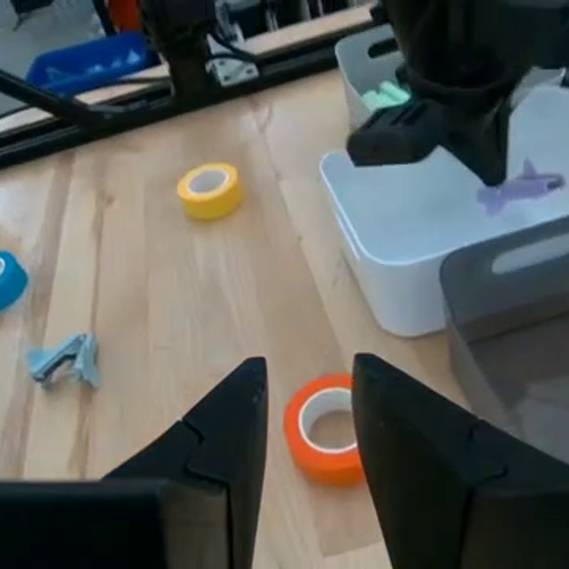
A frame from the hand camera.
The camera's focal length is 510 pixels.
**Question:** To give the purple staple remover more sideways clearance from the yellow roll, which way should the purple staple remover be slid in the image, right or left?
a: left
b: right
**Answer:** b

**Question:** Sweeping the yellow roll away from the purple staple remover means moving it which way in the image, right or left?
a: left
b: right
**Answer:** a

